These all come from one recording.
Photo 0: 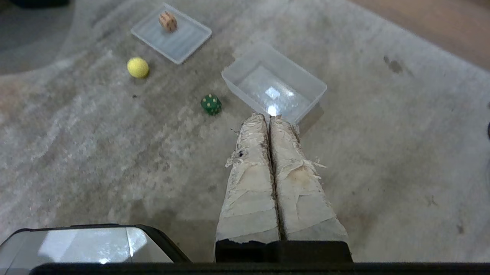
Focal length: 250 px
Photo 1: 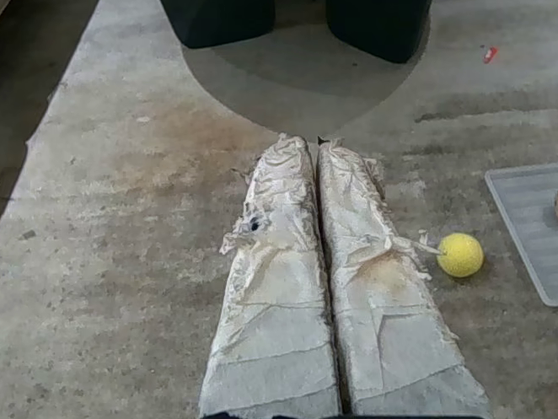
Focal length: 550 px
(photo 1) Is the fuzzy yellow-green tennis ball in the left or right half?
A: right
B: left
A
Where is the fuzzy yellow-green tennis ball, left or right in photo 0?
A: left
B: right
A
